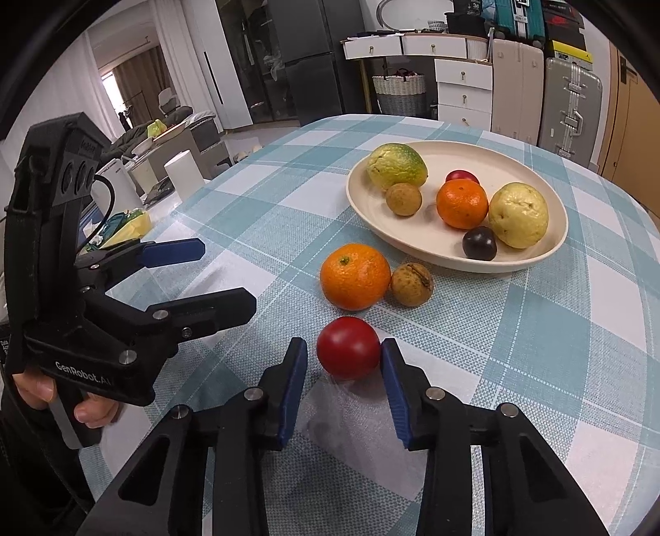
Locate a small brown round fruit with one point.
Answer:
[403,200]

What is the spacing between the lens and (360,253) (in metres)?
0.146

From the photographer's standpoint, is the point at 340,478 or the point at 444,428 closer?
the point at 444,428

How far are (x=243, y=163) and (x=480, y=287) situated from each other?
0.423 meters

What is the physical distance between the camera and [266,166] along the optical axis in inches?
13.86

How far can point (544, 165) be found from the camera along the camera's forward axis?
0.850 ft

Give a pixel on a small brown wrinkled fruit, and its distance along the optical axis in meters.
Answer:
(412, 284), 0.140 meters

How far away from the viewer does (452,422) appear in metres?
0.063

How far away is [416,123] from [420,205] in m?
0.324

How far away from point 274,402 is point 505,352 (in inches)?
5.14

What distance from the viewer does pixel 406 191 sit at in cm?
19.1

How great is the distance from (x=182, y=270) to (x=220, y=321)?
17.1cm

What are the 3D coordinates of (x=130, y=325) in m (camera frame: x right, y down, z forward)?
(-0.085, 0.016, 0.074)

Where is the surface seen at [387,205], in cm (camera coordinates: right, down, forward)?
(4.1, -7.2, 21.9)

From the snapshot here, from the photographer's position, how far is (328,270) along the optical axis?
147mm

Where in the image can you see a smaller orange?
[461, 204]

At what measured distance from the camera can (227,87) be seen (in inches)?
85.11

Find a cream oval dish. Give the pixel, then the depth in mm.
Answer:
(496, 168), 231 mm

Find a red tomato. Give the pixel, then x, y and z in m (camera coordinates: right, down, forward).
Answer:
(349,346), at (0.003, 0.028, 0.114)

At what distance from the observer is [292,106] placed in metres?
2.014

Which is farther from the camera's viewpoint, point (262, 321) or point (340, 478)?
point (262, 321)

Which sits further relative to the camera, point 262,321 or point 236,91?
point 236,91

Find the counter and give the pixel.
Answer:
[557, 351]
